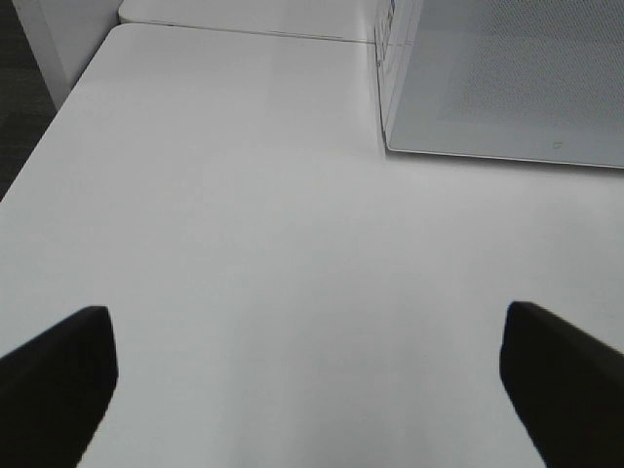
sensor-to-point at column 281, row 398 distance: 13.5 in
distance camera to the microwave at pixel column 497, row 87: 17.6 in
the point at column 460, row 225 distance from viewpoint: 18.2 in
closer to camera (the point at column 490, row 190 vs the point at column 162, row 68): the point at column 490, row 190
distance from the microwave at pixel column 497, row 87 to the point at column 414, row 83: 3.0 in
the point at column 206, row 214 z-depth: 17.8 in
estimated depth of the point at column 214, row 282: 15.9 in
